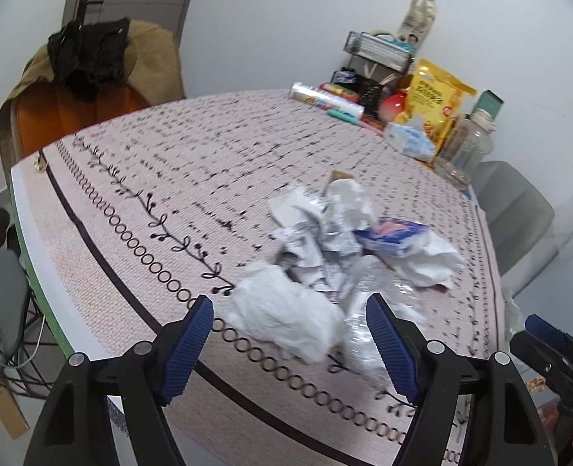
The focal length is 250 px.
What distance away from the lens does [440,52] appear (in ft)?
2.243

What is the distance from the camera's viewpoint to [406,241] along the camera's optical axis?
0.647 ft

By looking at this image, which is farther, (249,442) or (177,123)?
(177,123)

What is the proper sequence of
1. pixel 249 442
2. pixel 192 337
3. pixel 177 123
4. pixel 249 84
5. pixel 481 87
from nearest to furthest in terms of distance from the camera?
pixel 192 337
pixel 249 442
pixel 177 123
pixel 481 87
pixel 249 84

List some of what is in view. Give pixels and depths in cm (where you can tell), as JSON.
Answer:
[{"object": "patterned tablecloth", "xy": [133, 199], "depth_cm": 21.0}, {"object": "blue-and-pink wrapper", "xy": [394, 234], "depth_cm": 20.7}, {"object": "crumpled white tissue", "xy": [285, 311], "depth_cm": 13.9}, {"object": "clear jar", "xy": [467, 145]}, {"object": "tissue pack", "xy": [408, 139], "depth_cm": 52.9}, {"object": "white bag", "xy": [432, 260], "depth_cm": 21.1}]

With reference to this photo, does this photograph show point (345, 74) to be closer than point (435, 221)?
No

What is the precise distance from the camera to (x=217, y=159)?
0.296 metres

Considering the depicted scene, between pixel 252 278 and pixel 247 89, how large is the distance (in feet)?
4.575

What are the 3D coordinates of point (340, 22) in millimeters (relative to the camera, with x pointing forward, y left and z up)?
(827, -242, 952)

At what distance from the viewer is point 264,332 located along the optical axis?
0.475 feet

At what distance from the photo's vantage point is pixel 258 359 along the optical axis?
0.149 meters

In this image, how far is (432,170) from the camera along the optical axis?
580 millimetres

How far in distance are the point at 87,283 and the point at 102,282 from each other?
0.043ft

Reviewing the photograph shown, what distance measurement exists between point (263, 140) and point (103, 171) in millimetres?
234

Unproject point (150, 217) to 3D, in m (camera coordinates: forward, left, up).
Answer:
(0.203, 0.122, 0.014)

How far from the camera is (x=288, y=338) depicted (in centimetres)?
14.1

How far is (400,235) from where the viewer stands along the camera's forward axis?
20.1cm

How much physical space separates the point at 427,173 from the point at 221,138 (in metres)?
0.483
